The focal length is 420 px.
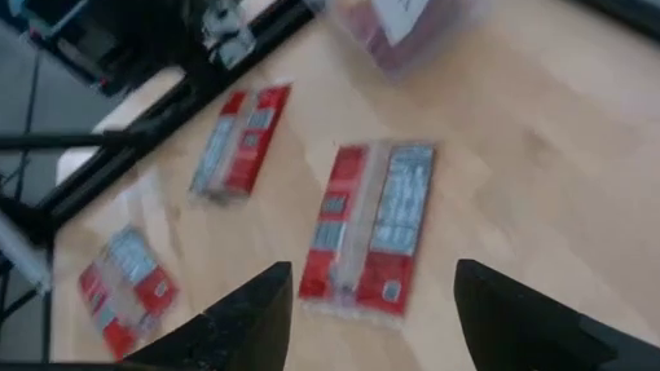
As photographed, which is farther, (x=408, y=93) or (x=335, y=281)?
(x=408, y=93)

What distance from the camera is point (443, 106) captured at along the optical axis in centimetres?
41.5

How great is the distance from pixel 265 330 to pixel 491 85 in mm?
382

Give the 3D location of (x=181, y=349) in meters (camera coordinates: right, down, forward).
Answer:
(-0.022, 0.024, 0.060)

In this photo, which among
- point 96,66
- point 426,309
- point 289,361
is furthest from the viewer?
point 96,66

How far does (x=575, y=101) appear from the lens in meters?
0.35

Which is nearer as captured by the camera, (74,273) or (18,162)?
(74,273)

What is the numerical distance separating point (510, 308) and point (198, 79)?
59.1cm

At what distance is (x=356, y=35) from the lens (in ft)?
1.29

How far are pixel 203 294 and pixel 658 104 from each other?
0.45m

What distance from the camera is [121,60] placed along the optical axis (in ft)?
8.50

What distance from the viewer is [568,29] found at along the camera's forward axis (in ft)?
1.27

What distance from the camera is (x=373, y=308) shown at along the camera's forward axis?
33.9cm

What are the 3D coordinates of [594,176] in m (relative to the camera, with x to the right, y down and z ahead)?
(0.200, -0.007, 0.314)

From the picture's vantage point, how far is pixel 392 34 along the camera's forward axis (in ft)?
1.33

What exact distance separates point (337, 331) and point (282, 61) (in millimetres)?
384

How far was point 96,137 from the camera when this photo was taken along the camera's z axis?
1.952ft

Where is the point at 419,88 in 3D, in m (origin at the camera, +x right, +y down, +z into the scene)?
(0.094, -0.101, 0.440)

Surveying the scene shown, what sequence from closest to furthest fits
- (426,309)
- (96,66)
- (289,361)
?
(426,309) < (289,361) < (96,66)

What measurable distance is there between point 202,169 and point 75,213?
0.28 metres

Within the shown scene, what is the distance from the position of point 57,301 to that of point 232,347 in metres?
0.64

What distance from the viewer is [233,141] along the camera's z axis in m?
0.53

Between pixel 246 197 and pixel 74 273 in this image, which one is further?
pixel 74 273
